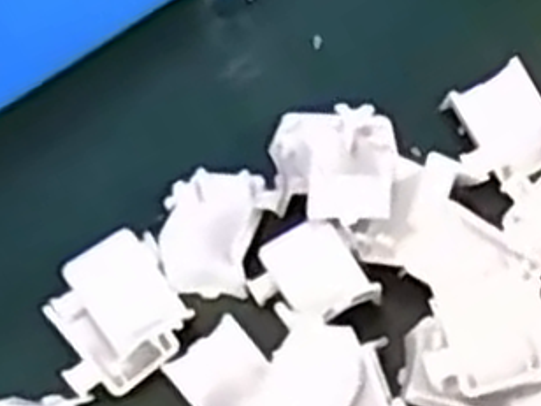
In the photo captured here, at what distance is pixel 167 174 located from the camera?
1.114ft

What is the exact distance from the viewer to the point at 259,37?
36.3 cm

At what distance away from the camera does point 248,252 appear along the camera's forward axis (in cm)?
32.0

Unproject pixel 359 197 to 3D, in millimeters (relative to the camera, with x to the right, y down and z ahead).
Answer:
(22, -1, 311)

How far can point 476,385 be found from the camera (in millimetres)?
271

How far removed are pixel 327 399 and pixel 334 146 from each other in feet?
0.24

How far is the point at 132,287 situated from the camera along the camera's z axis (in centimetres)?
32.1

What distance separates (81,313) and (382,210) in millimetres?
78

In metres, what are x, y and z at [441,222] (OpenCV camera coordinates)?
(0.041, 0.005, 0.301)

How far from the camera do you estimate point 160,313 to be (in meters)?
0.32

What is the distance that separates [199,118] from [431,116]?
0.06 meters

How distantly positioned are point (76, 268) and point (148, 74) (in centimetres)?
7.3

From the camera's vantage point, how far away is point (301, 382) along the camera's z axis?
0.29 meters

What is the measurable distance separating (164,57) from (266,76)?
1.40 inches

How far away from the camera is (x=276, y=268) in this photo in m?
0.32

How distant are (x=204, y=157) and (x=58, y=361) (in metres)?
0.07

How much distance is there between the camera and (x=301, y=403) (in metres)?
0.29

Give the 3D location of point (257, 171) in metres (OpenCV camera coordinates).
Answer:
(-0.003, -0.008, 0.335)
